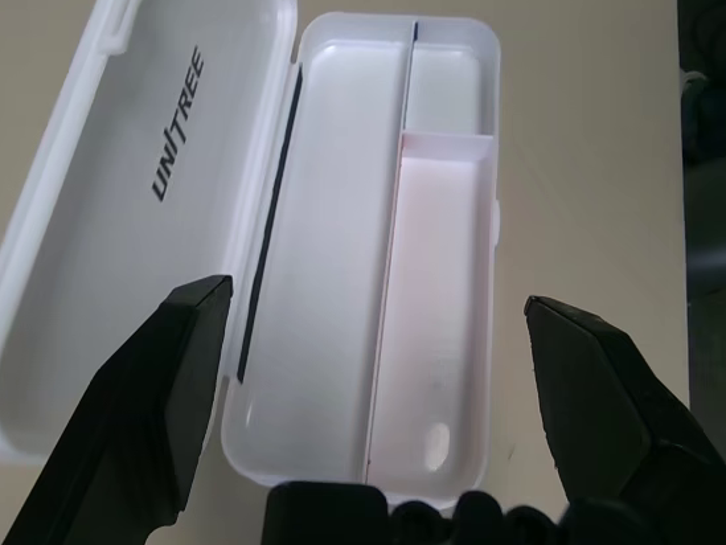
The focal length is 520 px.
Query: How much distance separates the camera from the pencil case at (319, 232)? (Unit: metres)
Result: In camera coordinates, the pencil case at (319, 232) has a depth of 0.205 metres.
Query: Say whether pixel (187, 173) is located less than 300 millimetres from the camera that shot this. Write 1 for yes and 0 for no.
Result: 1
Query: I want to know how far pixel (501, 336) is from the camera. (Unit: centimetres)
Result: The camera sees pixel (501, 336) at a depth of 18.7 centimetres.
